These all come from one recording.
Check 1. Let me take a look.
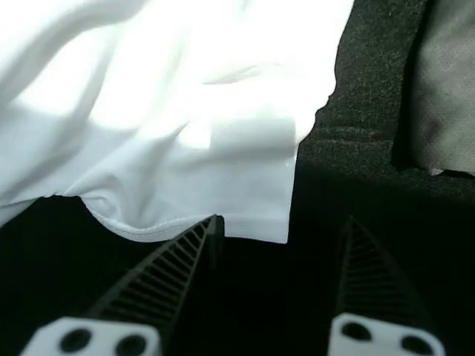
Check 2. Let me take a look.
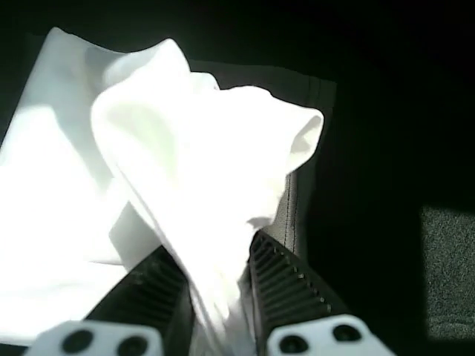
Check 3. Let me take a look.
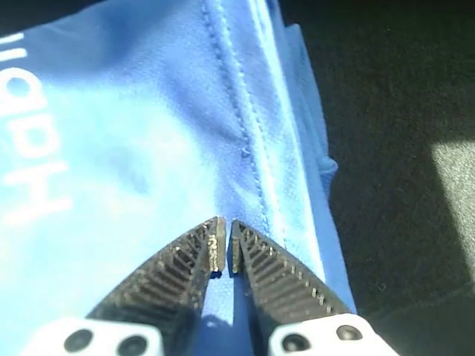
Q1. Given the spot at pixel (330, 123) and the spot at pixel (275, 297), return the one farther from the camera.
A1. It's the spot at pixel (330, 123).

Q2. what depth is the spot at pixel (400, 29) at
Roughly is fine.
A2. Depth: 23 cm.

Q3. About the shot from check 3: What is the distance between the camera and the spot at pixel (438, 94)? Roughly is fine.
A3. Estimated at 23 cm.

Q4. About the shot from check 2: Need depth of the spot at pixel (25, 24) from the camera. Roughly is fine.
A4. That's 20 cm.

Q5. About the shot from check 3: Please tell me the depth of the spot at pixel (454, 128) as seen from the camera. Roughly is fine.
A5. About 24 cm from the camera.

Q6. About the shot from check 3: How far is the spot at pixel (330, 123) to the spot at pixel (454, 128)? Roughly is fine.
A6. That's roughly 10 cm.

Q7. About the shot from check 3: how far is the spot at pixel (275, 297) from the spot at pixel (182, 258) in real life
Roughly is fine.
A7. Somewhere around 3 cm.

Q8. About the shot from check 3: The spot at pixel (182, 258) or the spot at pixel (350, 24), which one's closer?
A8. The spot at pixel (182, 258), it seems.

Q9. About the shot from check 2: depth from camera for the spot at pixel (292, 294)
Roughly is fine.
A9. It's about 9 cm away.

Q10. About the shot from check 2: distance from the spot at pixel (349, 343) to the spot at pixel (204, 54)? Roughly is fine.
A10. Somewhere around 20 cm.

